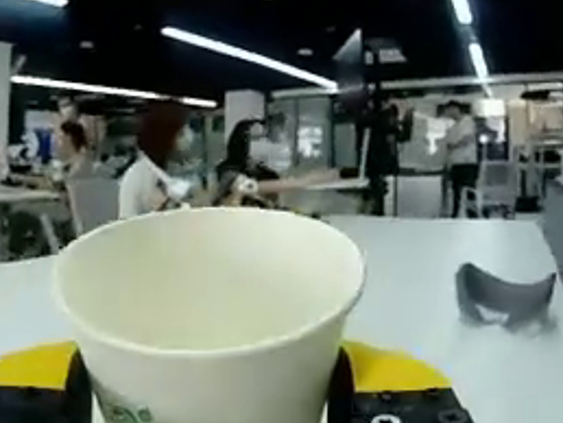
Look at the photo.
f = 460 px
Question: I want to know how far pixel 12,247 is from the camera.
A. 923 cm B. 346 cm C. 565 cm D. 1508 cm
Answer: B. 346 cm

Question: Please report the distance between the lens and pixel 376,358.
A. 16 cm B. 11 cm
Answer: B. 11 cm

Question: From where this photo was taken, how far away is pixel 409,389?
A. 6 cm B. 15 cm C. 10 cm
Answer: C. 10 cm

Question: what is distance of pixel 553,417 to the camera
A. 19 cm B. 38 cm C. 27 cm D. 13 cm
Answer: B. 38 cm

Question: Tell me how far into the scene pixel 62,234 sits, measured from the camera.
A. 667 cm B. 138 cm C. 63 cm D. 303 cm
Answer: D. 303 cm

